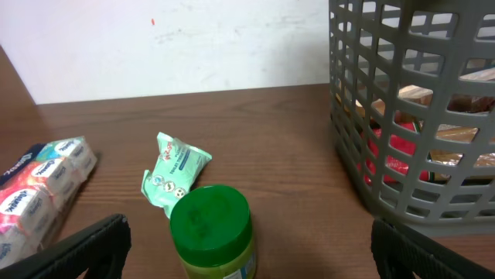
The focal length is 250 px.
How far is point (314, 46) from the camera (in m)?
0.561
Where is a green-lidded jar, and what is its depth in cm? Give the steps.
Position in the image: (210, 218)
Endpoints: (172, 237), (252, 230)
Size in the image = √((252 − 172)² + (237 − 230)²) = 80 px
Actual size ≈ 6.2 cm
Distance from the camera = focal length × actual size ÷ size in the image = 250 × 6.2 ÷ 80 = 19.4 cm
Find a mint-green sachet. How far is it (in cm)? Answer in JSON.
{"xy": [182, 160], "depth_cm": 33.6}
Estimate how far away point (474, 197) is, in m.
0.221
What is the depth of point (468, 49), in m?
0.139
